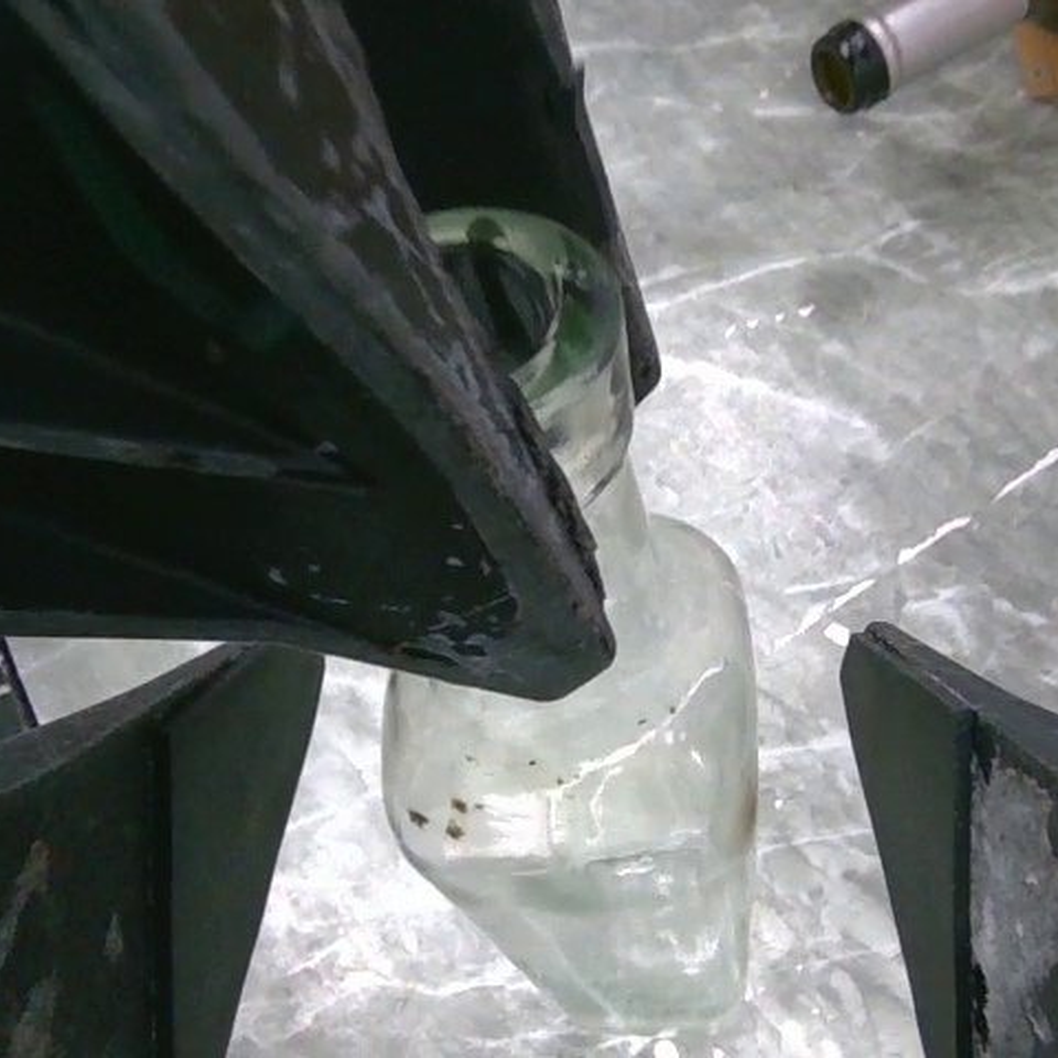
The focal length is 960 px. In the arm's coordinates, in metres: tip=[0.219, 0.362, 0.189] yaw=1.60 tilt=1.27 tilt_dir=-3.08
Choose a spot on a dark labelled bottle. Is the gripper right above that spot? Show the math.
Dark labelled bottle: pixel (889, 45)
Going straight down, the gripper lands at: (580, 644)
Error right in the image ≈ 0.084 m
Error up in the image ≈ 0.216 m
Image right, in the arm's axes = (cos(yaw), sin(yaw)) = (cos(1.60), sin(1.60)) = (-0.029, 1.000)
Image up, in the arm's axes = (-sin(yaw), cos(yaw)) = (-1.000, -0.029)
Move = error right × image right + error up × image up = 0.084 × (-0.029, 1.000) + 0.216 × (-1.000, -0.029) = (-0.218, 0.078) m
New position = tip + move = (0.219, 0.362) + (-0.218, 0.078) = (0.001, 0.440) m
Distance to move = √((-0.218)² + 0.078²) = 0.232 m
Lined up (within 0.02 m)? 0.232 ≥ 0.02, so no
